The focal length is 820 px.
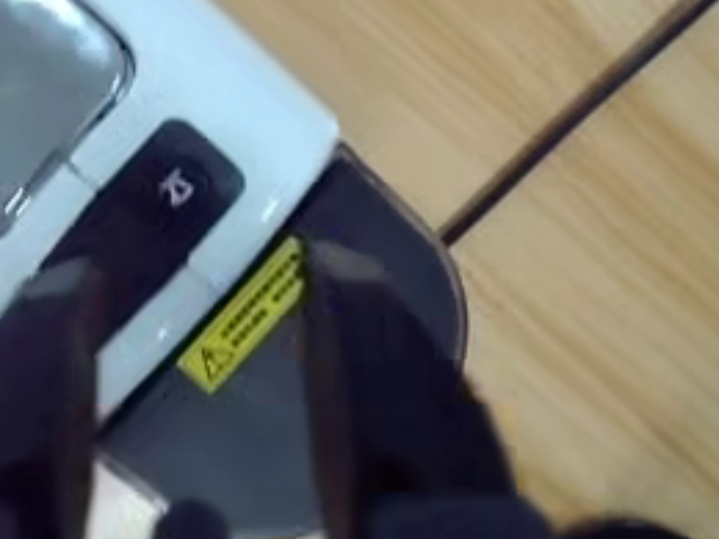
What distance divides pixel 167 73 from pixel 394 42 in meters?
0.250

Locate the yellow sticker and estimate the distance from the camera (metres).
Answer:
(244,330), 0.211 metres

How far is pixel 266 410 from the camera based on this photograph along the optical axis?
0.700 feet

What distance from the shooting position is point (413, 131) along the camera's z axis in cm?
39.6

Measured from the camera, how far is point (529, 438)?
0.418 metres

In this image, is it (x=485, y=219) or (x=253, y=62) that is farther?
(x=485, y=219)

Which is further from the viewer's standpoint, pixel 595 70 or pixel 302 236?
pixel 595 70

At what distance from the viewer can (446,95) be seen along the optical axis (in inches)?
15.74

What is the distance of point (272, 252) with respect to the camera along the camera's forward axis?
0.211 meters

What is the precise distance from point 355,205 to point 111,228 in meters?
0.080

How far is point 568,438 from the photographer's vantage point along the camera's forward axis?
16.65 inches

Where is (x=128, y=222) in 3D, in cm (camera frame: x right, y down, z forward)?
(-4.3, -0.9, 15.1)

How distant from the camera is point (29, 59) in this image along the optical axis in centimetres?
14.7

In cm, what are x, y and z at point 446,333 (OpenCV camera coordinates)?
(2.2, 1.7, 22.4)

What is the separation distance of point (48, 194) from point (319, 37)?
25.5 centimetres

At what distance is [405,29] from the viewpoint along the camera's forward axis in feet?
1.292

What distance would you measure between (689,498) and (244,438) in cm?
30.4

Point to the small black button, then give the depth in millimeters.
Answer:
(164, 197), 153 millimeters

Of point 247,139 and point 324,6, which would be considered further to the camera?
point 324,6
